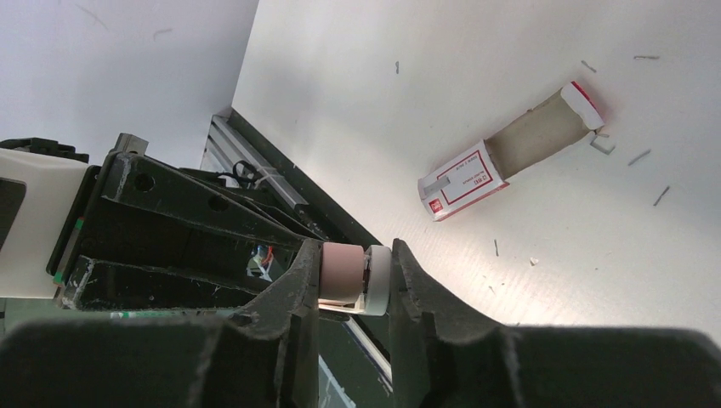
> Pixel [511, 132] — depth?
The depth is 10.4 inches.
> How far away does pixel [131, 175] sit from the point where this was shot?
Somewhere near 5.9 inches.
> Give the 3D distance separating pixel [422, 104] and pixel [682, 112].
roughly 7.3 inches
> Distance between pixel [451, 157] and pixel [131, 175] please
It comes to 9.2 inches.
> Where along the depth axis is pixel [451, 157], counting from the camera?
The depth is 12.1 inches.
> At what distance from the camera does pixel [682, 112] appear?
I'd estimate 7.8 inches.
